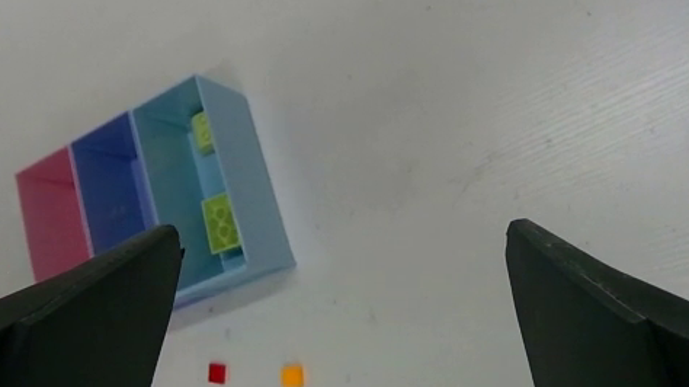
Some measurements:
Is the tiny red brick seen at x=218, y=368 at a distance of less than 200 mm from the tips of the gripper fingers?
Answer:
No
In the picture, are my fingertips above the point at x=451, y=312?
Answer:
Yes
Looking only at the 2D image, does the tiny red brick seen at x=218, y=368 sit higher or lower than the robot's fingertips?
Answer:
Lower
